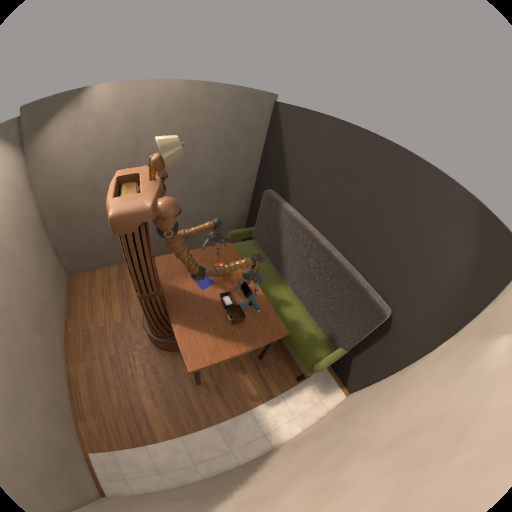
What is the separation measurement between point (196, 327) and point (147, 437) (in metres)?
1.32

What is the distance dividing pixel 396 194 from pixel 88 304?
354.3 centimetres

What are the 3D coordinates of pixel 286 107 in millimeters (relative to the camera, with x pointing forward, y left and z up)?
(2007, -361, 1758)

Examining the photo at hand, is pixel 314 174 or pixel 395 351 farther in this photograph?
pixel 314 174

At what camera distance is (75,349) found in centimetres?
160.4

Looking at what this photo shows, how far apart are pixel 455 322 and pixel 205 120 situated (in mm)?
3038

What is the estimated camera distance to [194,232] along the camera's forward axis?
5.553ft

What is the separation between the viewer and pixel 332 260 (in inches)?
70.40

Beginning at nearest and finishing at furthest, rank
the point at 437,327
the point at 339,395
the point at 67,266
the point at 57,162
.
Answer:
the point at 437,327
the point at 57,162
the point at 339,395
the point at 67,266

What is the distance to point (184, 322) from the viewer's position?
1.55 meters

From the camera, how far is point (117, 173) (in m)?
1.05

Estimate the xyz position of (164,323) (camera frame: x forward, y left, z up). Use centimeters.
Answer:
(171.8, 84.2, -62.1)

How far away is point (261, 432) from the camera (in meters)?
1.55

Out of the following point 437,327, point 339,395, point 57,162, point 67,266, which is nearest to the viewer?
point 437,327

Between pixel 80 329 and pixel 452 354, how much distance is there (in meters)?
3.53

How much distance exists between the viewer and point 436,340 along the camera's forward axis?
3.576ft

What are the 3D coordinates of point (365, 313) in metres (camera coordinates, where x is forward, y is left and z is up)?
(1.539, -0.922, -0.484)

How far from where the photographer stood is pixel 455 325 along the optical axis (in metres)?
0.95

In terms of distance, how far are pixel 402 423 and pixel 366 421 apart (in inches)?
16.85

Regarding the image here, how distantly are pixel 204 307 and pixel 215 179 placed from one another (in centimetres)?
171.9

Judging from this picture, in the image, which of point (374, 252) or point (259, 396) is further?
point (259, 396)

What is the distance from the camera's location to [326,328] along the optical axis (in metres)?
1.99

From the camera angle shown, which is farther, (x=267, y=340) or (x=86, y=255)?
(x=86, y=255)
